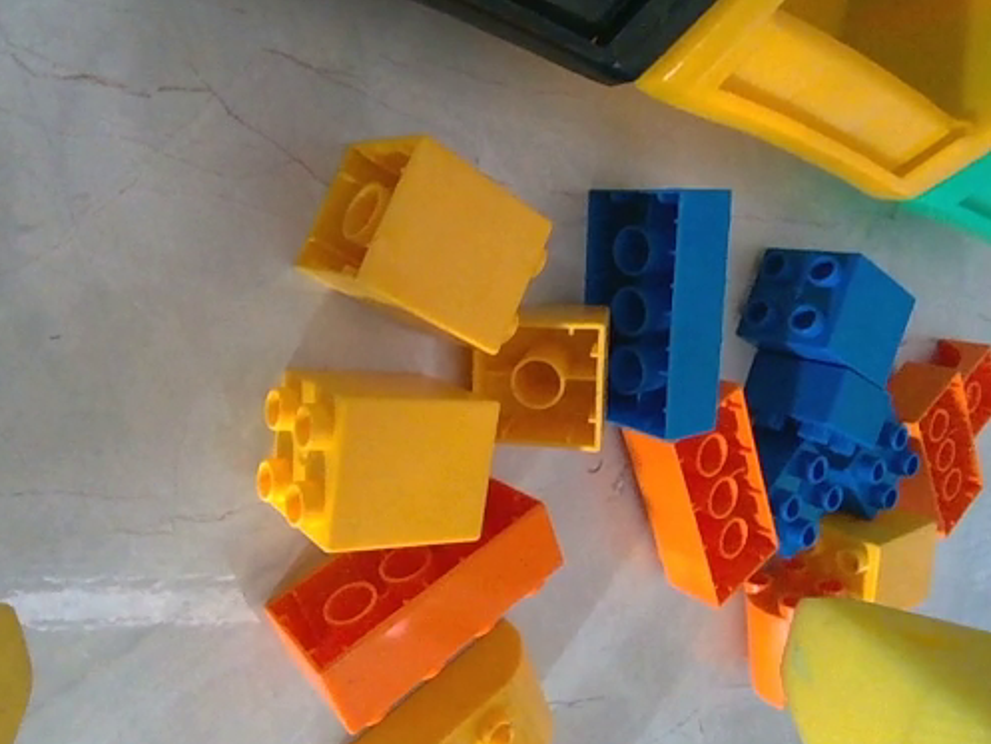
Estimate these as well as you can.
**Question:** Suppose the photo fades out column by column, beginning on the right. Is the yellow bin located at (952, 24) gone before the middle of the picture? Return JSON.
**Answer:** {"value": "yes"}

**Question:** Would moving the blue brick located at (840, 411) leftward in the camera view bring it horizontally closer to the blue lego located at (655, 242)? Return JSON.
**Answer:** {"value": "yes"}

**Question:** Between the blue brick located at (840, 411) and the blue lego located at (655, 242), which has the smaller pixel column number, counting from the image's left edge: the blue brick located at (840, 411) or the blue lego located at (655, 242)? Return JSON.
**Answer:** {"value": "the blue lego"}

